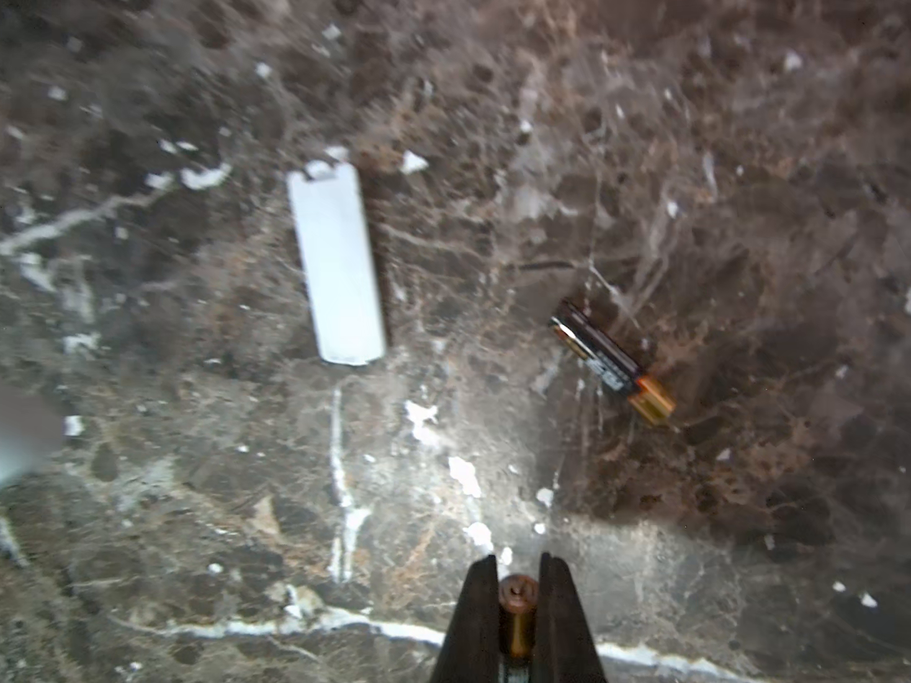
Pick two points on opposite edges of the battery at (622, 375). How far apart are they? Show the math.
Actual span ≈ 4.3 cm
Edge pixels: (554, 313), (668, 416)
Apparent span = √((668 - 554)² + (416 - 313)²) = 154 px
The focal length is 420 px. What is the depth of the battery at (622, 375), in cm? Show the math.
Depth = focal length · actual span / apparent span = 420 · 4.3 / 154 = 11.7 cm
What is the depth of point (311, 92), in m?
0.144
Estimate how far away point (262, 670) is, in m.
0.174
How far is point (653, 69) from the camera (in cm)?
11.9
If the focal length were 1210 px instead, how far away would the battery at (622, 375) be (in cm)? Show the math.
Depth = focal length · actual span / apparent span = 1210 · 4.3 / 154 = 33.8 cm
